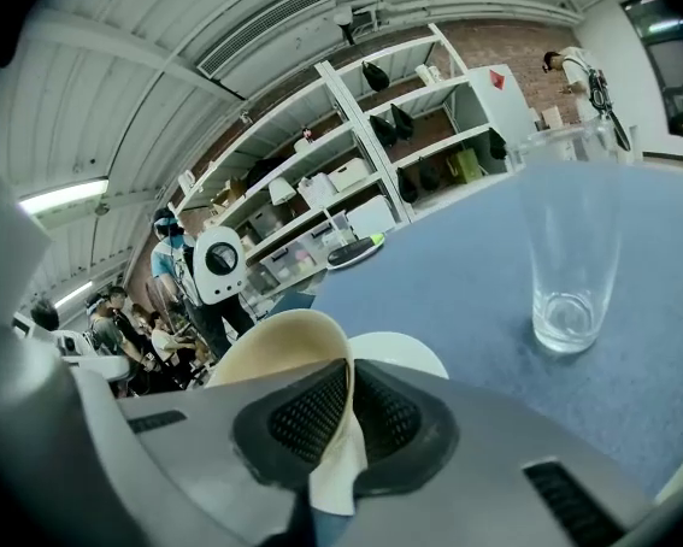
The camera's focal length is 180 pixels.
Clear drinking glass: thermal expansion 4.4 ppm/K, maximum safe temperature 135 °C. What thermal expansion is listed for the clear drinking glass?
4.4 ppm/K
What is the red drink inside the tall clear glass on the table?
There is no red drink in the tall clear glass; it looks empty.
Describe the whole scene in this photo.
A gripper is holding the edge of a tan bowl over a blue table, with a tall clear glass to the right. Behind it are white shelves with boxes and bins against a brick wall. Several people are in the room, some of them wearing gear on their heads or backs.
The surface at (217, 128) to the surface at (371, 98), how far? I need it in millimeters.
approximately 1733 millimeters
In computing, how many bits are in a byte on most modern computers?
Eight bits
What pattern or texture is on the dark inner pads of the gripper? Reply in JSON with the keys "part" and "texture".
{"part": "gripper pads", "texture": "grid of small bumps or holes"}
